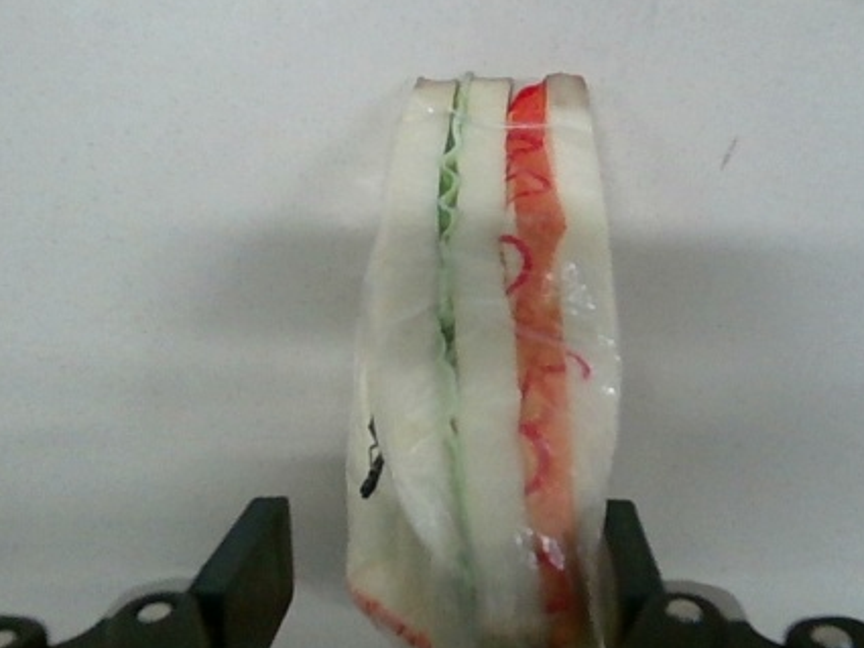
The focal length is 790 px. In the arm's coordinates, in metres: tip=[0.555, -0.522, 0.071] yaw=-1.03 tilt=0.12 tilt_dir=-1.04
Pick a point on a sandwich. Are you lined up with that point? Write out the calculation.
Sandwich: at (490, 391)
Where the gripper would land: (447, 531)
Offset right in the image ~ 0.008 m
Offset up in the image ~ 0.033 m
Image right, in the arm's axes = (cos(yaw), sin(yaw)) = (cos(-1.03), sin(-1.03)) = (0.515, -0.857)
Image up, in the arm's axes = (-sin(yaw), cos(yaw)) = (0.857, 0.515)
Move = offset right * image right + offset up * image up = 0.008 * (0.515, -0.857) + 0.033 * (0.857, 0.515) = (0.032, 0.010) m
New position = tip + move = (0.555, -0.522) + (0.032, 0.010) = (0.587, -0.512) m
Distance to move = sqrt(0.032**2 + 0.010**2) = 0.034 m
Lined up (within 0.02 m)? 0.034 >= 0.02, so no
